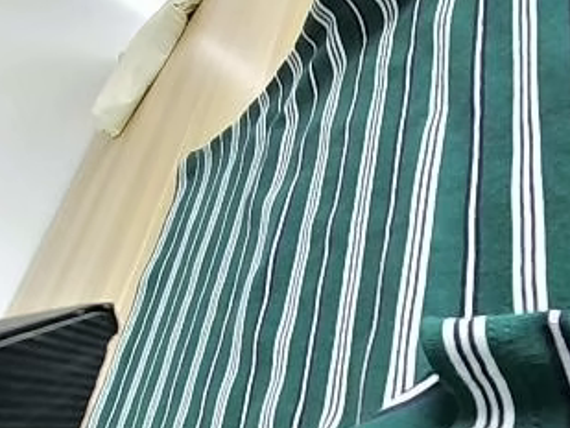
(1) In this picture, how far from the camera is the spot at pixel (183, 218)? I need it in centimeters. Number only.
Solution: 40.0
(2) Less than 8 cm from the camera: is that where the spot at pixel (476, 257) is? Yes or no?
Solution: No.
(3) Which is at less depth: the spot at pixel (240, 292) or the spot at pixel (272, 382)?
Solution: spot at pixel (272, 382)
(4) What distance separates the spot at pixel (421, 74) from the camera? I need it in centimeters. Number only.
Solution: 22.7
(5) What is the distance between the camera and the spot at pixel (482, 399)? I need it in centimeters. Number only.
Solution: 11.7
